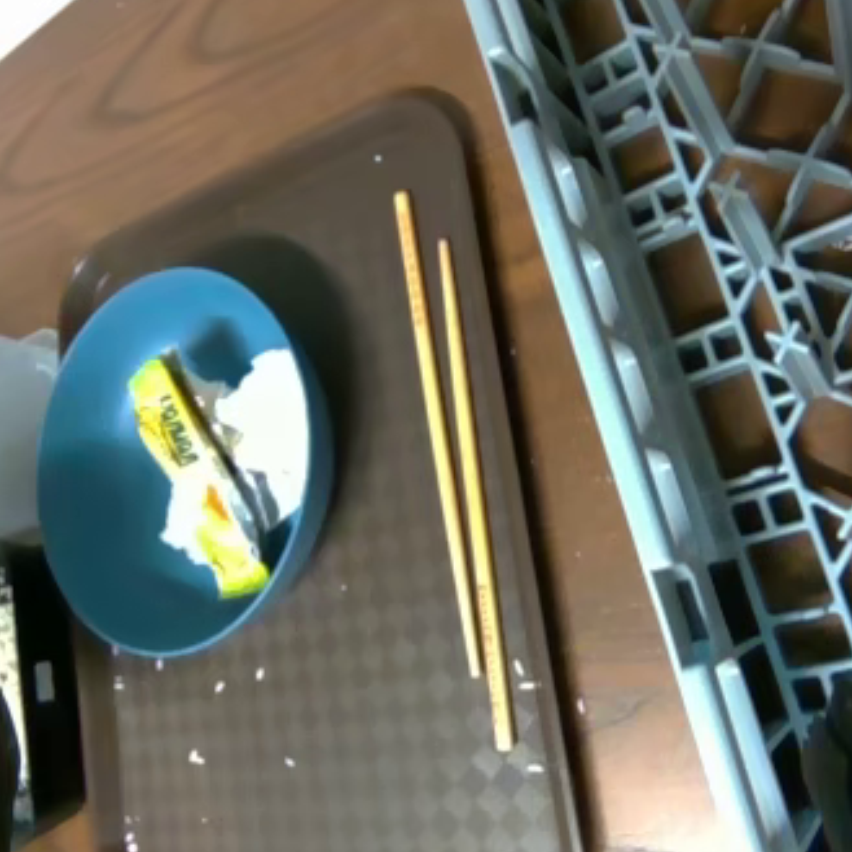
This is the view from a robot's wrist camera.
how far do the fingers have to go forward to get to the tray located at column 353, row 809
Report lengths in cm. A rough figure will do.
23 cm
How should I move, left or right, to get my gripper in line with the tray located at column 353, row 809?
Left
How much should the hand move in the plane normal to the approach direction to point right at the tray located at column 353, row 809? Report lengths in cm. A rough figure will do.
3 cm left and 26 cm down
